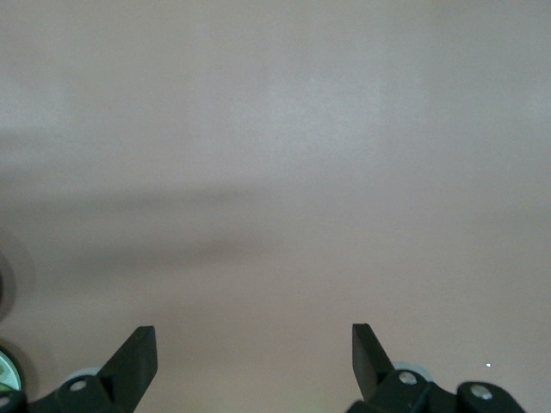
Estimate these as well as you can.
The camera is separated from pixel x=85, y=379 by 11.2 cm.
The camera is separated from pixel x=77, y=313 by 61.2 cm.
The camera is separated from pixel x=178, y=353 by 63.7 cm.
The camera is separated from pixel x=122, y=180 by 57.3 cm.
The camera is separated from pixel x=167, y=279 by 60.9 cm.
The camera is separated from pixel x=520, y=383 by 68.6 cm.
